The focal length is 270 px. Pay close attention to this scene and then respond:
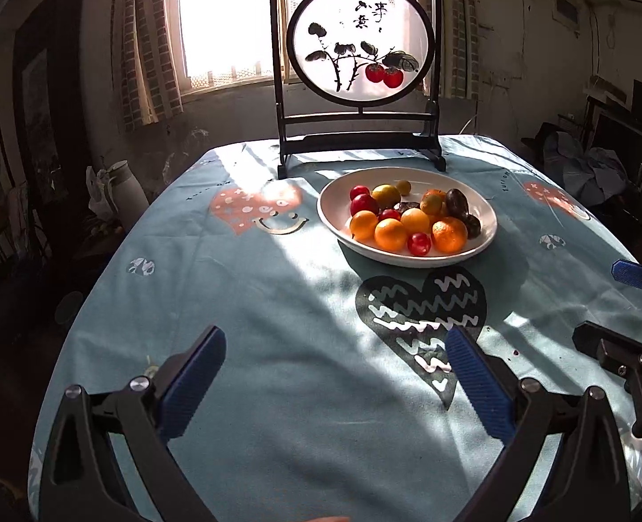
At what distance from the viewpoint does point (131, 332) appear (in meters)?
0.249

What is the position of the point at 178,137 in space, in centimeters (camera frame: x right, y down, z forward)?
(-67.9, -56.9, 106.5)

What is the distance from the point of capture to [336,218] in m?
0.376

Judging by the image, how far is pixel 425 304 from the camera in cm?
26.9

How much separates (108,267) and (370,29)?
63.5 centimetres

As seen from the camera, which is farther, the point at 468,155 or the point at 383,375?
the point at 468,155

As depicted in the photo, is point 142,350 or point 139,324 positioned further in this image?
point 139,324

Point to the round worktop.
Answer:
(268, 314)

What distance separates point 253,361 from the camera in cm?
23.1

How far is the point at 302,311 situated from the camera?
10.74 inches

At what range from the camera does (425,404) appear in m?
0.188

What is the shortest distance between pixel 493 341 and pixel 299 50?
0.606 m

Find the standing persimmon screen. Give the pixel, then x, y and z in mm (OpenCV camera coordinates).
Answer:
[361, 69], at (79, -392, 457)

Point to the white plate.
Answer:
(485, 234)

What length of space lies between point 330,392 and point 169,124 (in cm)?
131.7

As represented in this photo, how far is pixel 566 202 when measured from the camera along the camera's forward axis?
396 millimetres

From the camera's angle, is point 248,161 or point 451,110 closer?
point 248,161

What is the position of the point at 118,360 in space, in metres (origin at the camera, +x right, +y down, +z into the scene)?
(-0.220, 0.109, 0.221)

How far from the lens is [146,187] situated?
1.188 metres

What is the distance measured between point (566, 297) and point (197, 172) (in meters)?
0.728
